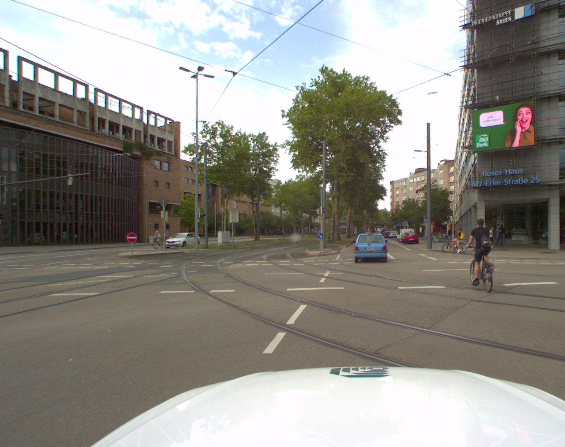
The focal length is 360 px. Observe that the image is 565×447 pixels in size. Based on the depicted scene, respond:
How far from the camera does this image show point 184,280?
41.9ft

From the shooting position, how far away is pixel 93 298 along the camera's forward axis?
9651 millimetres

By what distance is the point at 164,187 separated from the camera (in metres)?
62.2

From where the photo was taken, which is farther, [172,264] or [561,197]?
[561,197]

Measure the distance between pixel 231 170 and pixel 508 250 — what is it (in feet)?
92.8

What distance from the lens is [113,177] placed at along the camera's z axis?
51280mm

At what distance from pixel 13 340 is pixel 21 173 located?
4268 centimetres

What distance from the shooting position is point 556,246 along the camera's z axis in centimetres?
2267

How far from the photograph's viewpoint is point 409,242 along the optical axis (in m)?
39.7

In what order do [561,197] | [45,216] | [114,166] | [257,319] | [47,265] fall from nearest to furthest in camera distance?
[257,319] < [47,265] < [561,197] < [45,216] < [114,166]

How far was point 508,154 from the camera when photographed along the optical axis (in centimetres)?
2497

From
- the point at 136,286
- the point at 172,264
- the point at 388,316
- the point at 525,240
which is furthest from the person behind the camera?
the point at 525,240

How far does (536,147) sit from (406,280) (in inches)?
809

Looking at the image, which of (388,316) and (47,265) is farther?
(47,265)

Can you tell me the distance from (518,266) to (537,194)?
14.1 metres

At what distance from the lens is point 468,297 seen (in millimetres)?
7712

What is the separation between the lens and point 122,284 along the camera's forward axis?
12.4 m

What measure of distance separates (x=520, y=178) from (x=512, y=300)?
20901mm

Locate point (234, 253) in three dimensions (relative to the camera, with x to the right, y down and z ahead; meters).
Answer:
(-3.25, 2.27, 28.13)

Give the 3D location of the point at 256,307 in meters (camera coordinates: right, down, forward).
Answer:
(-0.47, 1.75, 7.71)

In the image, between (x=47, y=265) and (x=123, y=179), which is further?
(x=123, y=179)

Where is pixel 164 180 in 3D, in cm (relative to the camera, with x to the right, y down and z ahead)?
(-1785, -673, 6225)

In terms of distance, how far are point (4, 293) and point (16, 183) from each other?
118ft
